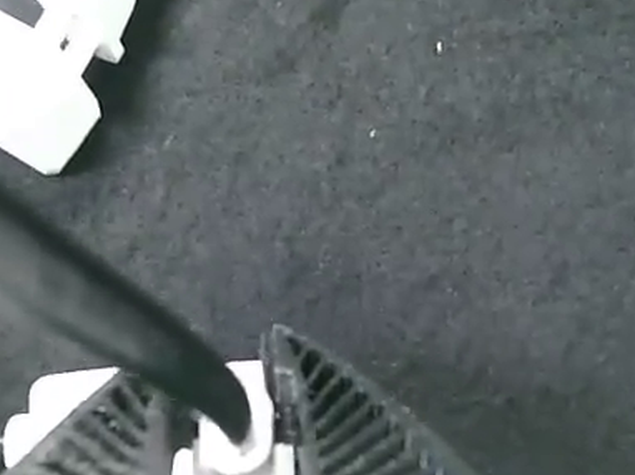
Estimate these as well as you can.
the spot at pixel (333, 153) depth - 16.8 centimetres.
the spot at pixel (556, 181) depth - 16.1 centimetres.
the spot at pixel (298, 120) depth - 17.1 centimetres.
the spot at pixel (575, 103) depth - 16.5 centimetres.
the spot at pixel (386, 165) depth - 16.6 centimetres.
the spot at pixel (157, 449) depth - 10.0 centimetres.
